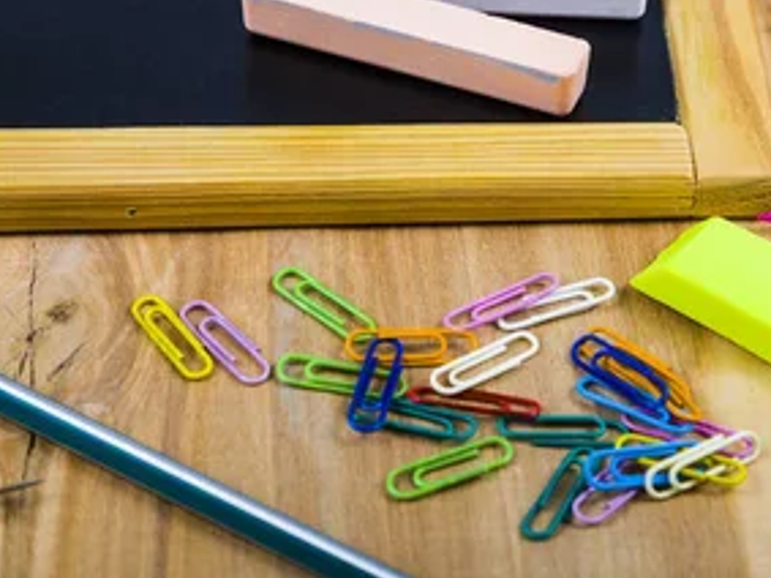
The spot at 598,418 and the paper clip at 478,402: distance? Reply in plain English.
Roughly 0.9 in in a straight line.
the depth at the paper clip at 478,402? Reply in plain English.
About 22.7 in from the camera.
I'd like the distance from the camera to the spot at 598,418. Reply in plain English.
22.6 in or so.
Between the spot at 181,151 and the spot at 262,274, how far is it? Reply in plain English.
They're about 1.2 in apart.
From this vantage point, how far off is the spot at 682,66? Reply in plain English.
It's roughly 24.8 in from the lens.
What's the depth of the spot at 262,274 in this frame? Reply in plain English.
23.6 in from the camera.
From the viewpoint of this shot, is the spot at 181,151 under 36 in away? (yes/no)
Yes
